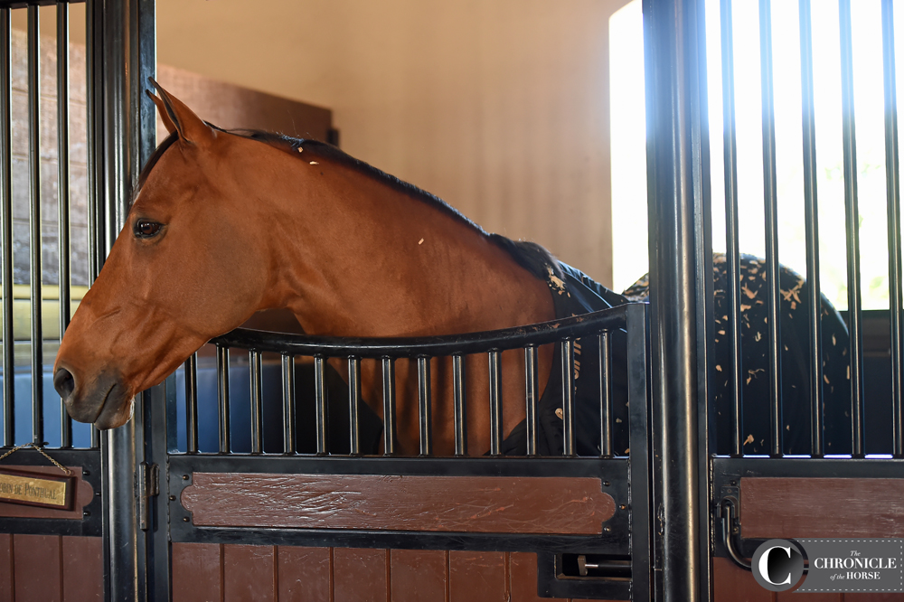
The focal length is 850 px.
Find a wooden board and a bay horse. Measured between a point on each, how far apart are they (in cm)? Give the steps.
Wooden board: pixel (399, 502), depth ≈ 177.7 cm
Bay horse: pixel (379, 286), depth ≈ 190.8 cm
Gap in the image plane ≈ 45.6 cm
Depth gap = 190.8 − 177.7 = 13.1 cm
Distance = √(gap in the image plane² + depth gap²) = √(45.6² + 13.1²) = 47.4 cm
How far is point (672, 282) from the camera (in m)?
1.679
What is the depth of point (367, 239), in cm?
190.6
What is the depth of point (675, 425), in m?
1.663
